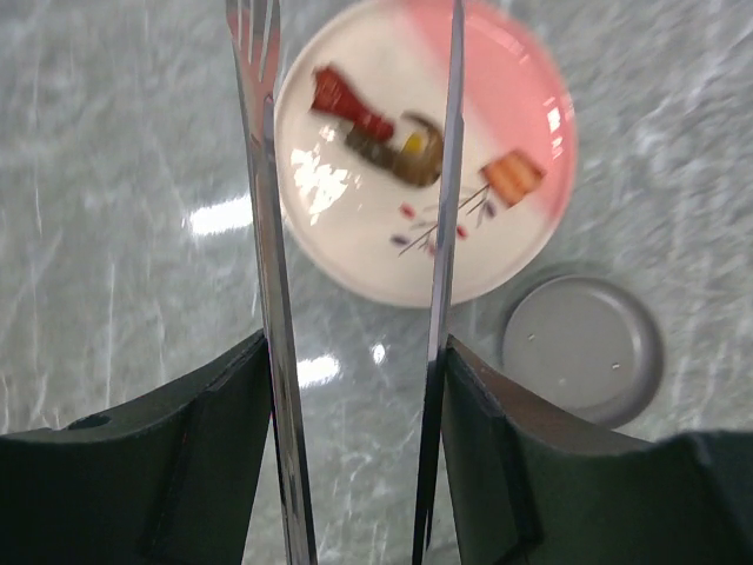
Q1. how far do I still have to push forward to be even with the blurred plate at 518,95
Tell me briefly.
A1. About 0.222 m along the axis.

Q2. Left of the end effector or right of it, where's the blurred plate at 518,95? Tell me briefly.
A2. right

